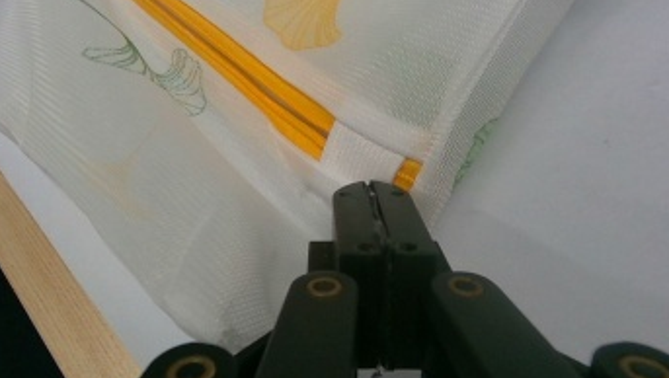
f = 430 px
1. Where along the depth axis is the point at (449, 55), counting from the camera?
10.1 cm
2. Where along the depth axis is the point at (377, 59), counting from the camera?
10.9 cm
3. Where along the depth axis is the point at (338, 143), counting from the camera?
10.6 cm
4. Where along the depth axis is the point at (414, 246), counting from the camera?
7.4 cm
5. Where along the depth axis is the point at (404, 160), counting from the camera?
9.9 cm
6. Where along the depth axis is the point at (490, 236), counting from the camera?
10.2 cm
